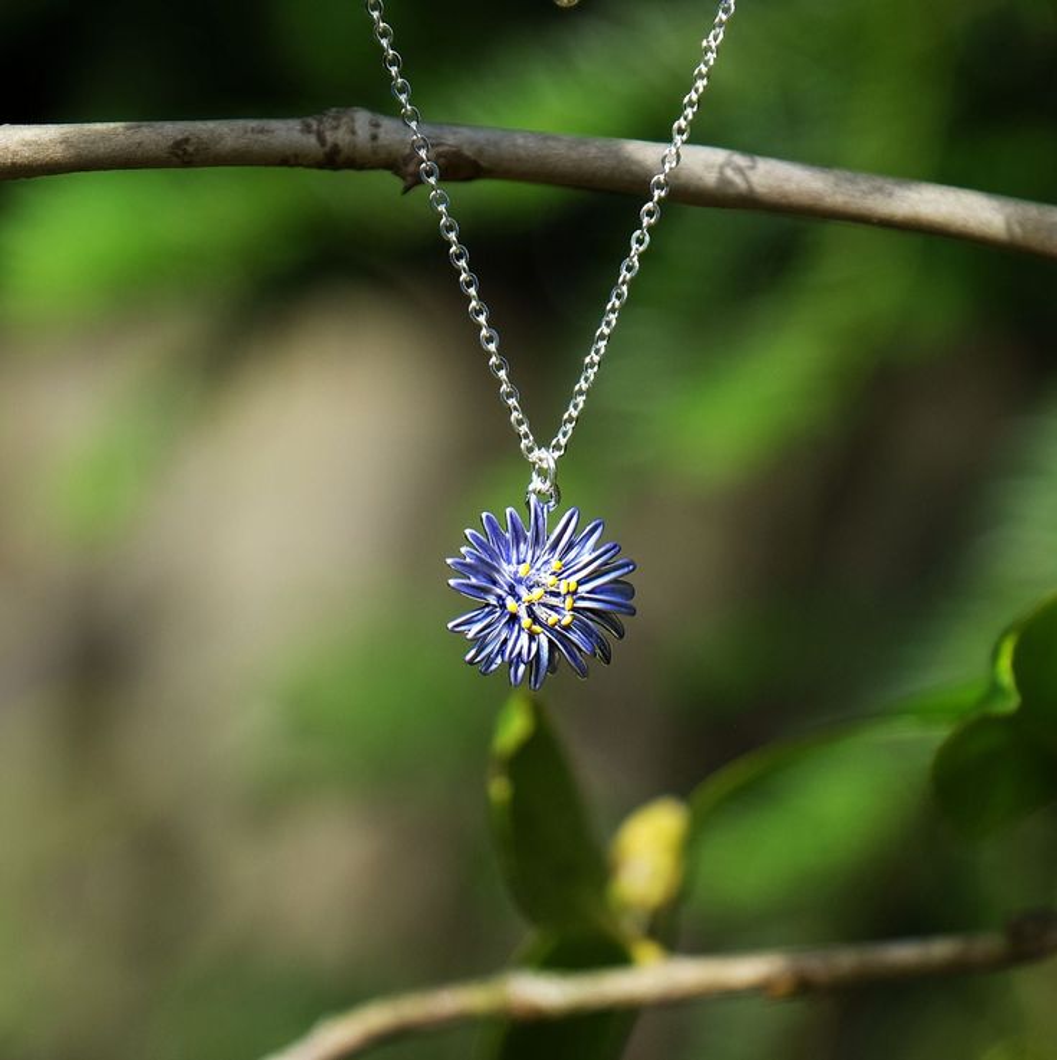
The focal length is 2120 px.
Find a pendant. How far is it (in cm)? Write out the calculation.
Position in the image: (540, 594)
Endpoints: (449, 623), (630, 583)
Size in the image = √((630 - 449)² + (623 - 583)²) = 185 px
Actual size ≈ 1.6 cm
Depth = focal length · actual size / size in the image = 2120 · 1.6 / 185 = 18.3 cm
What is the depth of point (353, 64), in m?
0.253
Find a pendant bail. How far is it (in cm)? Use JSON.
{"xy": [544, 479], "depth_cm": 20.2}
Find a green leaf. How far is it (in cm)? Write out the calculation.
Position in the image: (545, 826)
Endpoints: (511, 696), (574, 932)
Size in the image = √((574 - 511)² + (932 - 696)²) = 244 px
Actual size ≈ 2.2 cm
Depth = focal length · actual size / size in the image = 2120 · 2.2 / 244 = 19.1 cm
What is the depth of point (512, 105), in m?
0.234
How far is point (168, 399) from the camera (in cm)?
26.3
